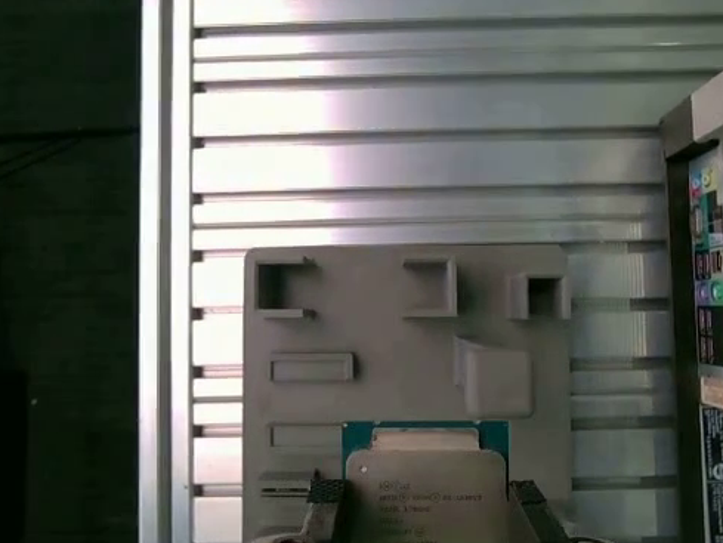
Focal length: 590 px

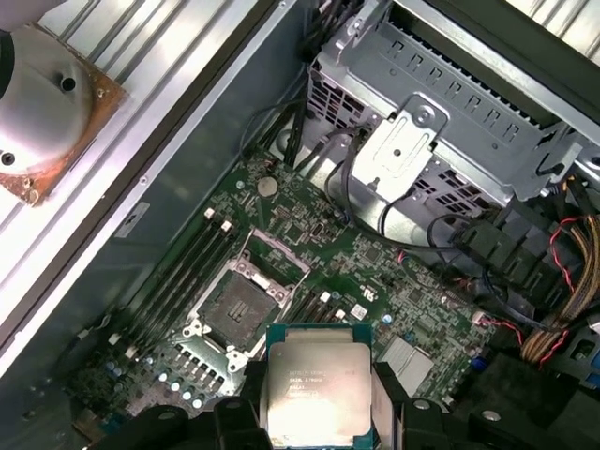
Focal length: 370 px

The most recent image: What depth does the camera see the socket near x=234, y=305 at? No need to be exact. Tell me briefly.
Approximately 36 centimetres.
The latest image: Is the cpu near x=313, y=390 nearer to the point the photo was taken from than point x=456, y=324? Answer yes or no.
Yes
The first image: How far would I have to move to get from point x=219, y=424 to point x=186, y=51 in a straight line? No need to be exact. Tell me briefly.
Close to 26 centimetres.
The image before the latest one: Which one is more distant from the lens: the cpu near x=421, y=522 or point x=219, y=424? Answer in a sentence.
Point x=219, y=424 sits farther back.
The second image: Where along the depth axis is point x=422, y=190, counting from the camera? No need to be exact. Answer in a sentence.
Its depth is about 38 centimetres.
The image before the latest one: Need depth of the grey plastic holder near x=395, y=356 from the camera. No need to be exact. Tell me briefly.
39 centimetres.
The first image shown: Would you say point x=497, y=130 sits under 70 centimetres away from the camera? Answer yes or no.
Yes
